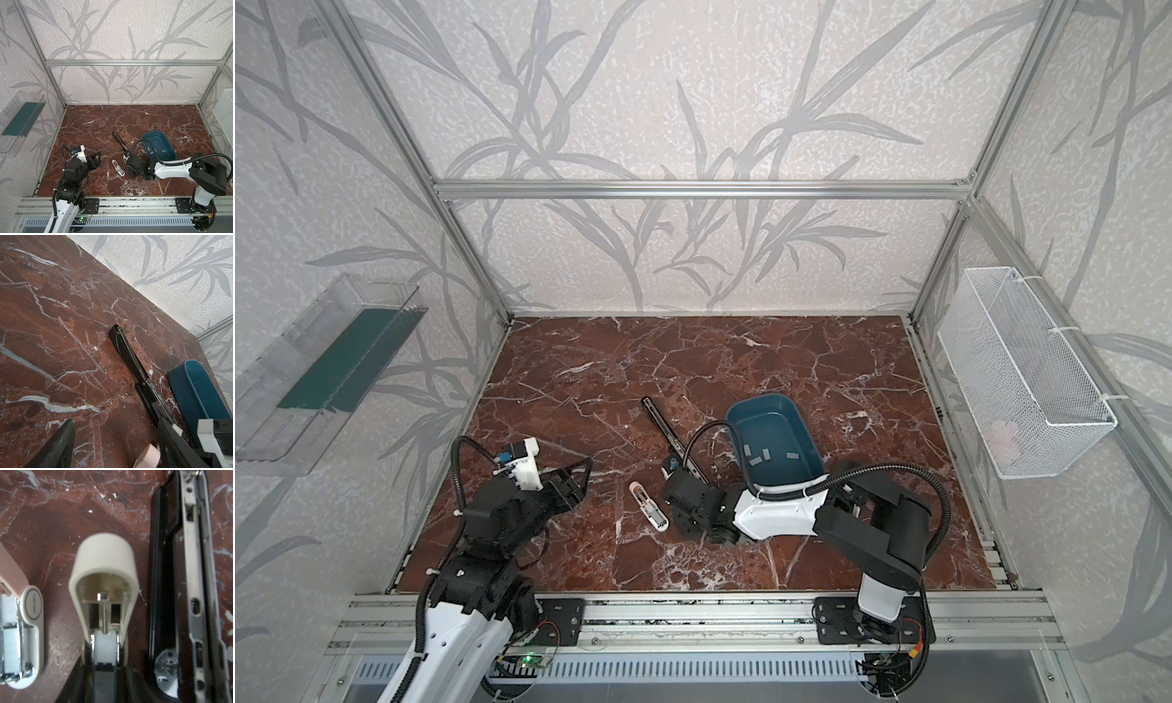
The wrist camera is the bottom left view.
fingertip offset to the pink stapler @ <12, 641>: 5.9 cm to the left, 1.8 cm up, 0.2 cm forward.
